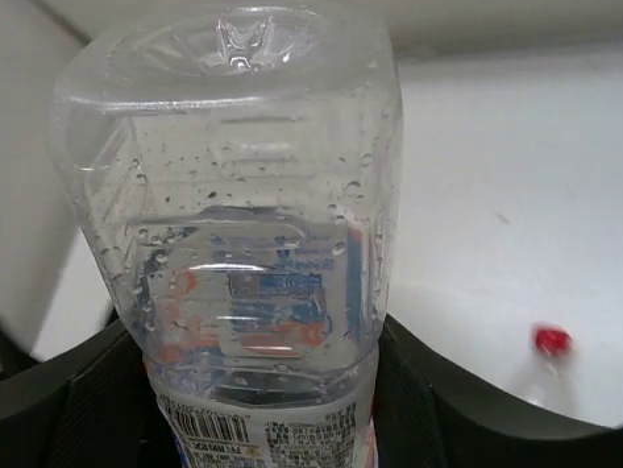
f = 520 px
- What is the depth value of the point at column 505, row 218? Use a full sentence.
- Measured from the camera, the point at column 505, row 218 is 0.579 m away.
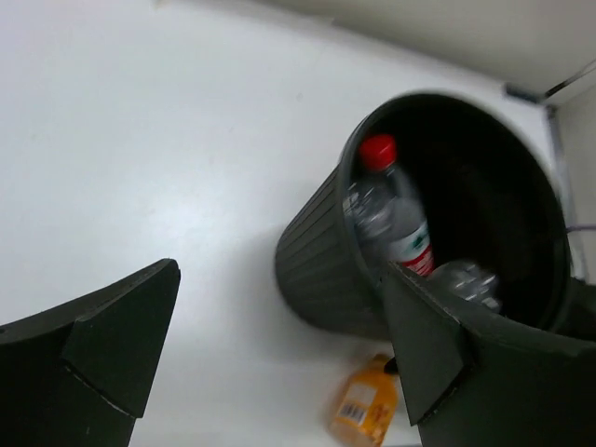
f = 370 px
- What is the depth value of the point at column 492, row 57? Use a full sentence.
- Measured from the camera, the point at column 492, row 57 is 0.758 m away.
